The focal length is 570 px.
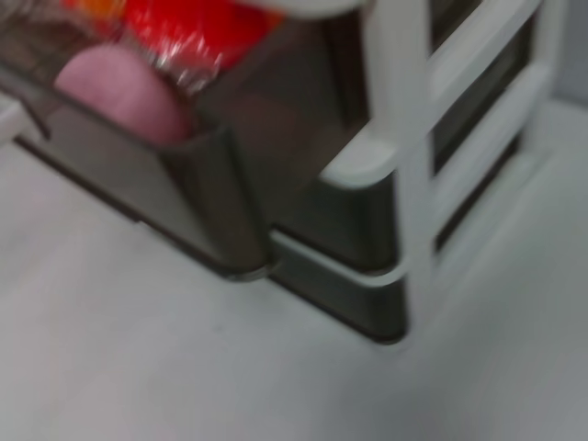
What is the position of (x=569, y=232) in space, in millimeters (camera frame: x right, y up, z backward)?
(223, -14, -444)

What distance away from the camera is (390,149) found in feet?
0.841

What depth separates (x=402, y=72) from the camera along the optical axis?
0.771 feet

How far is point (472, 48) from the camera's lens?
295 mm

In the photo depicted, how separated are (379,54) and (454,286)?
0.827 ft

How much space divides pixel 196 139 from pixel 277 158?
0.051 m

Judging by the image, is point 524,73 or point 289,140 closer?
point 289,140

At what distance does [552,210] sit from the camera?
0.456 meters

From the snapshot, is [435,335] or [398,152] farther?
[435,335]

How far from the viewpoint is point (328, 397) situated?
1.296 feet

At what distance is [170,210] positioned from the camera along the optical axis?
21.1cm

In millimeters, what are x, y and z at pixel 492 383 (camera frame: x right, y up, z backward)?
(143, -113, -385)

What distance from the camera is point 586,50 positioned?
52.4cm

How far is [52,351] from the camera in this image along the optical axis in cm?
45.7

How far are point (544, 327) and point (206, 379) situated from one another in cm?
24.3

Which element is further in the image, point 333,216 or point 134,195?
point 333,216

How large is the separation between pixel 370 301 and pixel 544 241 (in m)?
0.176
